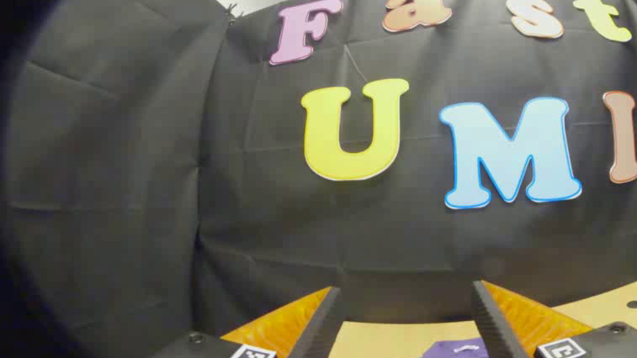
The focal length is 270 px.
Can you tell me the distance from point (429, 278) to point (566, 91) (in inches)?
30.13

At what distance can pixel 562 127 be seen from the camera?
0.499m

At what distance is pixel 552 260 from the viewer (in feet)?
1.650

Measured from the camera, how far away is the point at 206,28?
3.709 feet

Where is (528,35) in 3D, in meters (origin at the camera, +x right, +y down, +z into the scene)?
(0.635, -0.545, 0.554)

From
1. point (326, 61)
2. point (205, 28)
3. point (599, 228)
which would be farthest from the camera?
point (205, 28)

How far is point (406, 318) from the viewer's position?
67.3 centimetres

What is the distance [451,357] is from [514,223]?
1.410ft

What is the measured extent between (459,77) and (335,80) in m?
0.425

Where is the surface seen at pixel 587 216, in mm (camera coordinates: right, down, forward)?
(727, 139, 460)

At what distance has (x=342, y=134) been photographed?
0.841 m

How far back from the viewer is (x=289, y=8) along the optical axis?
42.59 inches

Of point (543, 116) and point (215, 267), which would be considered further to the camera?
point (215, 267)

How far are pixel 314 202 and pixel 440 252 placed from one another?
16.21 inches

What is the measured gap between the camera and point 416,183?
27.72 inches

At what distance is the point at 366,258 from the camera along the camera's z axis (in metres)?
0.743

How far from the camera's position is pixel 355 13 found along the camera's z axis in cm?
91.8

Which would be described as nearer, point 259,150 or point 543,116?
point 543,116

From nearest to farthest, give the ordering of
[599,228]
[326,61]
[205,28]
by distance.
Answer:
1. [599,228]
2. [326,61]
3. [205,28]

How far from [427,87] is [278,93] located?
56.1cm

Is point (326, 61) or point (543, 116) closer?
point (543, 116)

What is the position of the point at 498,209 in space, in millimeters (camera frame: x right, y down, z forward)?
(458, 99, 579)

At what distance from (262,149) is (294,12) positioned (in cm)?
77.0
